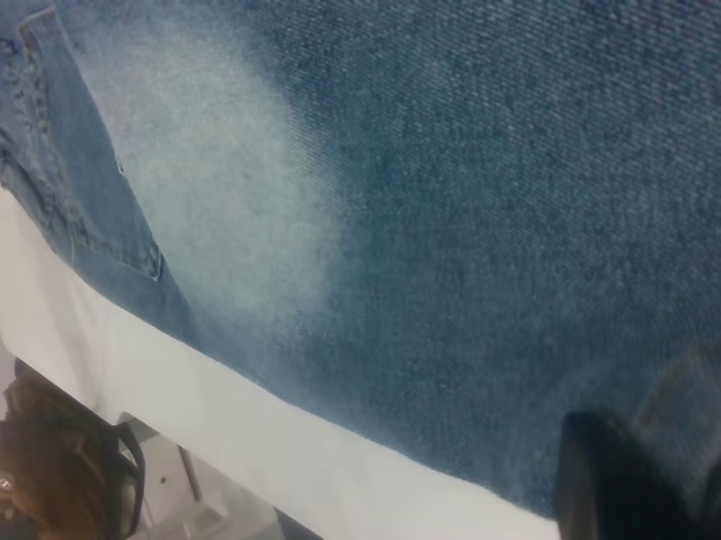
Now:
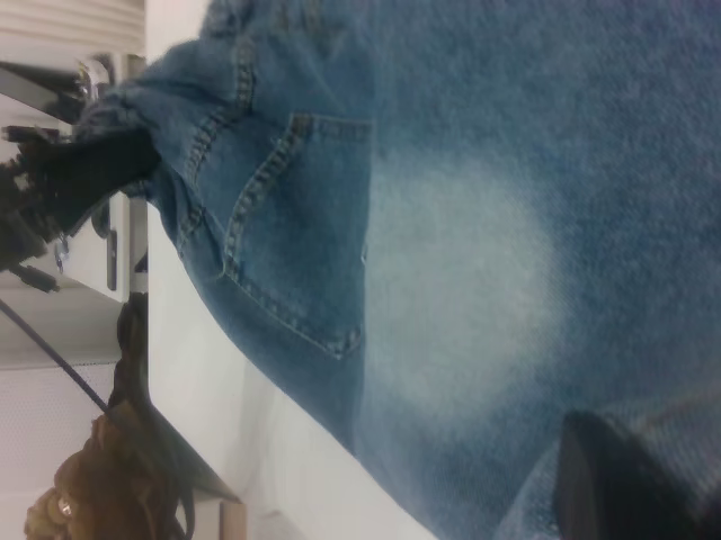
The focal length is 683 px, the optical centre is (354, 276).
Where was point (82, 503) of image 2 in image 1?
[18, 474]
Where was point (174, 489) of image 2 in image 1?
[109, 433]
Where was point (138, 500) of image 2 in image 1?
[74, 454]
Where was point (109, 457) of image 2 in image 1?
[31, 422]
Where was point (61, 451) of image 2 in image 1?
out of view
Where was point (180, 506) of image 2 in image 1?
[122, 447]
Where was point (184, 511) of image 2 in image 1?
[127, 450]
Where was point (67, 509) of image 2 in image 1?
[4, 484]
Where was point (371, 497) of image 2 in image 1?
[182, 367]
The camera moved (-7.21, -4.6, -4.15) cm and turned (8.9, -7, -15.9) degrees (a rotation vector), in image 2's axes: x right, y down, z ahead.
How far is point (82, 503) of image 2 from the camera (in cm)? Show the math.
Match in image 1: (18, 474)
Lens distortion: small
With the camera's turn undone = (18, 474) rotated by (-8.9, 7, 15.9) degrees = (48, 489)
Shift in x = 48 − 82 = -34 px
Pixels from centre = 48 − 354 = -306 px
Depth = (focal length × move right − pixels from centre × move ahead) ÷ shift = (683 × (-7.21) − (-306) × (-4.15)) ÷ (-34) = (-4924.43 − 1269.9) ÷ (-34) = -6194.33 ÷ (-34) = 182.2 cm
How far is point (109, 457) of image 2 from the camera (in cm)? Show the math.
Match in image 1: (31, 422)
Lens distortion: small
With the camera's turn undone = (31, 422) rotated by (-8.9, 7, 15.9) degrees = (77, 442)
Shift in x = 77 − 109 = -32 px
Pixels from centre = 77 − 354 = -277 px
Depth = (focal length × move right − pixels from centre × move ahead) ÷ shift = (683 × (-7.21) − (-277) × (-4.15)) ÷ (-32) = (-4924.43 − 1149.55) ÷ (-32) = -6073.98 ÷ (-32) = 189.8 cm
